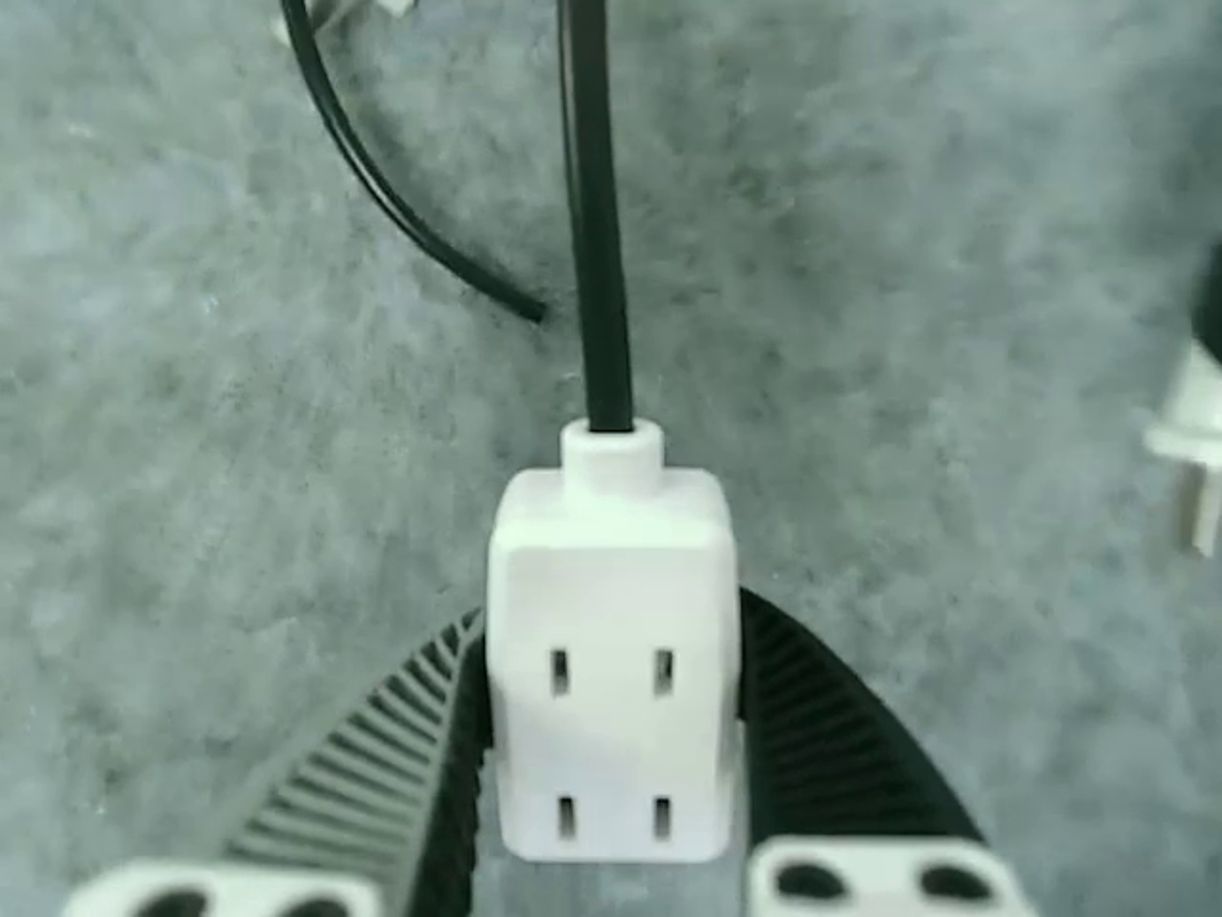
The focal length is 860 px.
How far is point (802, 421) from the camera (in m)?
0.152
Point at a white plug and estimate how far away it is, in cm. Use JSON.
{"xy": [613, 568], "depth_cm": 9.9}
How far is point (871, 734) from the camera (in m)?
0.091
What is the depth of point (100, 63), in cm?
12.5
